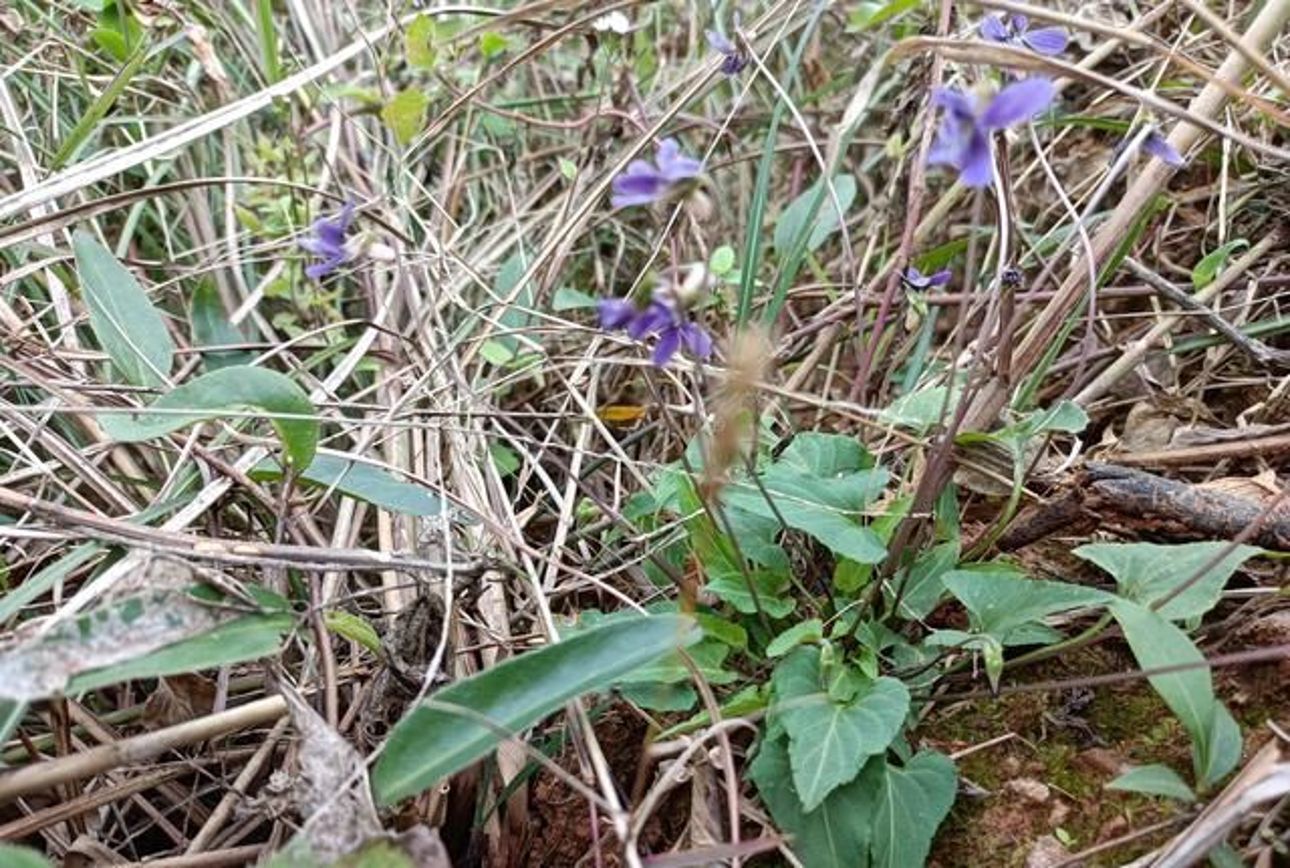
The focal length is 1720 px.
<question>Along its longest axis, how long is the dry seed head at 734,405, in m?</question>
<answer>0.023</answer>
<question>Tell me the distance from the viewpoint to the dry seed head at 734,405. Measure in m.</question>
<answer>0.230</answer>
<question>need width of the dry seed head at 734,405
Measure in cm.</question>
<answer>0.6</answer>
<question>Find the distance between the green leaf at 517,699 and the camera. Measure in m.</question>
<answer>0.264</answer>
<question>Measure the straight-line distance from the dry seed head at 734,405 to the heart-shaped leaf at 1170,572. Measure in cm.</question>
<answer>10.2</answer>
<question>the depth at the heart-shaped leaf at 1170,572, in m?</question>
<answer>0.291</answer>
